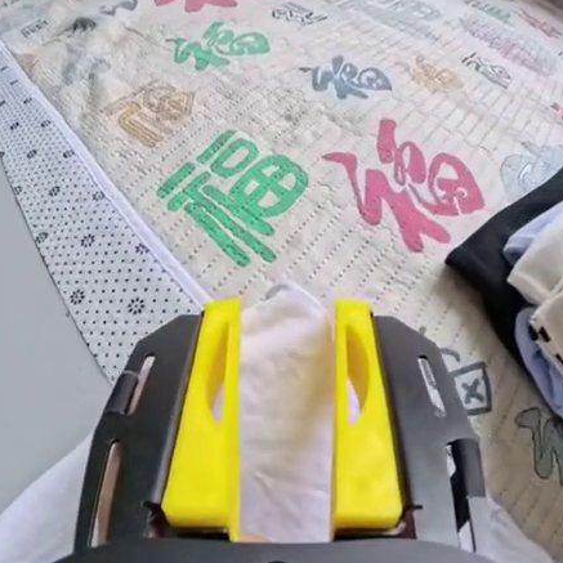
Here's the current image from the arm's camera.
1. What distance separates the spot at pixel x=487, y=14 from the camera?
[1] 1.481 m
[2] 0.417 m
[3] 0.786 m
[3]
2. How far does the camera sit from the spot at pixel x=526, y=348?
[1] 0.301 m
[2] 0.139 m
[1]
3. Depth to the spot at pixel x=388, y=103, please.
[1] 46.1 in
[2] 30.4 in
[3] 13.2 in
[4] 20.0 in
[4]
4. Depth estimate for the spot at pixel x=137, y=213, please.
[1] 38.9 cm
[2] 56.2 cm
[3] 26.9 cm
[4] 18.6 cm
[1]
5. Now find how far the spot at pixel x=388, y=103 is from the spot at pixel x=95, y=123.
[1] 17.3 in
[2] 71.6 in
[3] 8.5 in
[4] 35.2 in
[1]
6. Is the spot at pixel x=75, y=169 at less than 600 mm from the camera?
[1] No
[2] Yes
[2]
